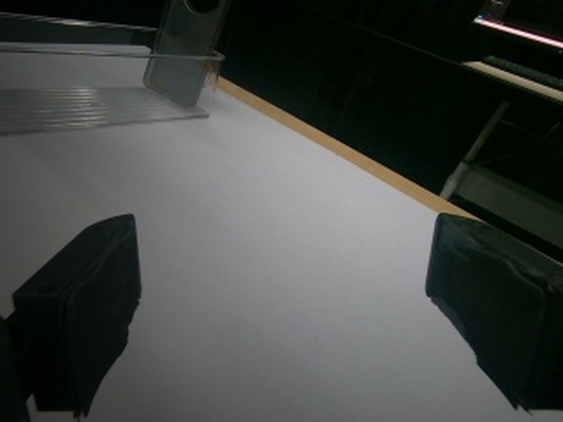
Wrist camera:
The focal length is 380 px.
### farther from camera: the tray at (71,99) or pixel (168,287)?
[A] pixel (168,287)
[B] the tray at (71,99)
B

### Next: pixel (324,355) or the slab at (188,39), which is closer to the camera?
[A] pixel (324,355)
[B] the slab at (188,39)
A

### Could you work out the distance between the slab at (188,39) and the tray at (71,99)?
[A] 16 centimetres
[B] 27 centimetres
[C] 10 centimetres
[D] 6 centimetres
A

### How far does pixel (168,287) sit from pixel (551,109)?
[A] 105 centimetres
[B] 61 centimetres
A

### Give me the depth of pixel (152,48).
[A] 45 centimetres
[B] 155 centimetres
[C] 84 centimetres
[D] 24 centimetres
A

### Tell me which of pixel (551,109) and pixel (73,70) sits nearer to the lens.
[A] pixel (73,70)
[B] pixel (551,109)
A

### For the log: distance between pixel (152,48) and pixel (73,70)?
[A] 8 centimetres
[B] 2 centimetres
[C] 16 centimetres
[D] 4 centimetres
C

